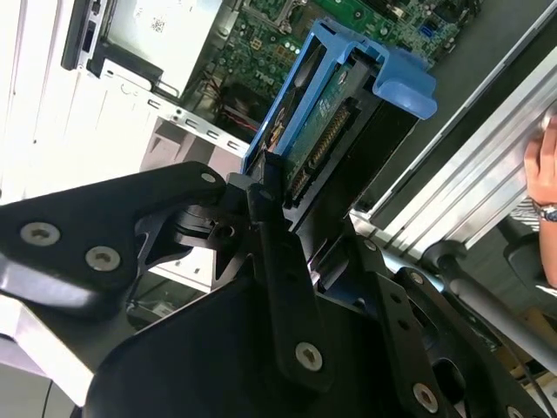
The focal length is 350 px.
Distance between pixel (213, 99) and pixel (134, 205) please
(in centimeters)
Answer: 31.7 cm
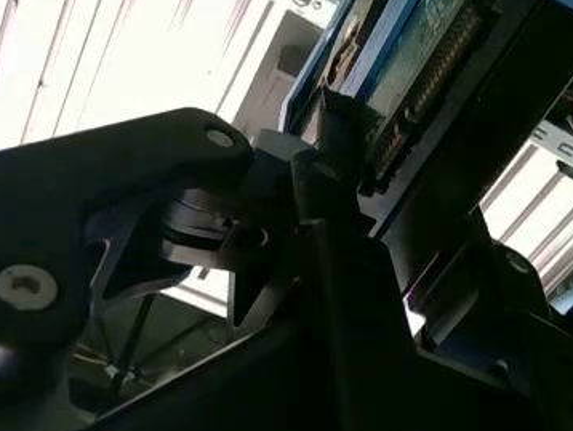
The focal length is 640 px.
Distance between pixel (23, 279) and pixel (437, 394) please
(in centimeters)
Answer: 5.2 cm
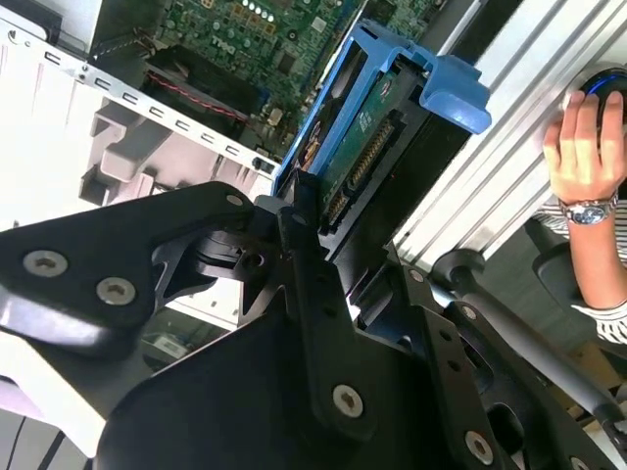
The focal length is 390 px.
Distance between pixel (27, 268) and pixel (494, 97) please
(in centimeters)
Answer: 51.8 cm
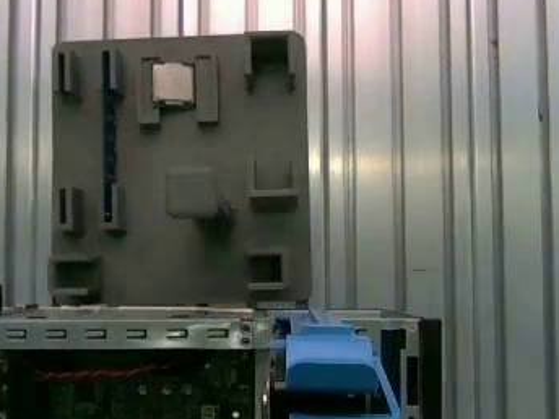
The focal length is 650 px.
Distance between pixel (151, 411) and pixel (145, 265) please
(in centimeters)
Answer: 11.5 cm
